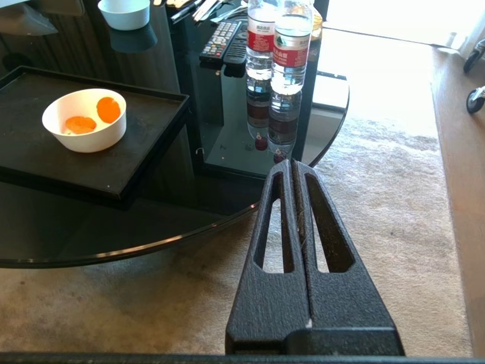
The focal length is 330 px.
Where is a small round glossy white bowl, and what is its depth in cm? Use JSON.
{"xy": [77, 104], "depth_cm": 53.2}
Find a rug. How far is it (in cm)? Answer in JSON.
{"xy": [145, 304], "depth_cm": 78.1}
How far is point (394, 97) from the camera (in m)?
1.40
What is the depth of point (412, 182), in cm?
109.3
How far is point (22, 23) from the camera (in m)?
0.78
